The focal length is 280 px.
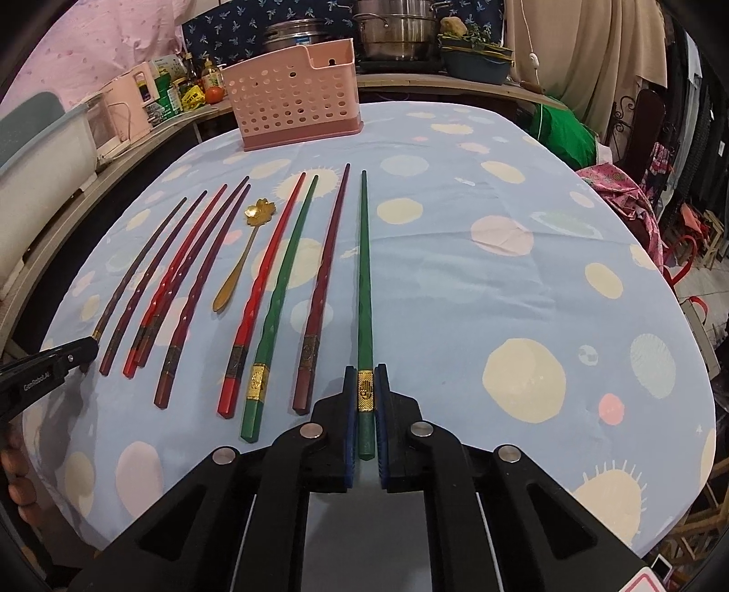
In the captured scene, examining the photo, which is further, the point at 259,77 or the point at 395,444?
the point at 259,77

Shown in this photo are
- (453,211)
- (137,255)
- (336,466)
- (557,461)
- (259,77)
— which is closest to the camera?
(336,466)

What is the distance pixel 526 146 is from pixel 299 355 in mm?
387

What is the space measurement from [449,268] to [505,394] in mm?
83

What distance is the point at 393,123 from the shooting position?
0.358m

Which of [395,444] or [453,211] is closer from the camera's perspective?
[395,444]

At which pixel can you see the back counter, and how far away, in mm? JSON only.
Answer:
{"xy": [414, 79], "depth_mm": 569}

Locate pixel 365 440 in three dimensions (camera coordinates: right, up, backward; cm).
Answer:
(-0.1, -5.6, -10.8)

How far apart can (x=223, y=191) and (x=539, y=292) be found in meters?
0.321

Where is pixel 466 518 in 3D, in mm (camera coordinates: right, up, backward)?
(19, -41, -41)

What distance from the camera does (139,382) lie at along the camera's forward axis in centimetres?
13.6

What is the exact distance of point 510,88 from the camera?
59.9cm

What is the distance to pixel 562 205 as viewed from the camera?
0.206 m

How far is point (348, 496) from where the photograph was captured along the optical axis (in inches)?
3.83

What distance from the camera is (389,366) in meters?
0.133

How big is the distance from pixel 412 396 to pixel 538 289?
103mm

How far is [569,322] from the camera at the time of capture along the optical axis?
0.135 m

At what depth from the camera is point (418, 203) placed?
0.698 ft
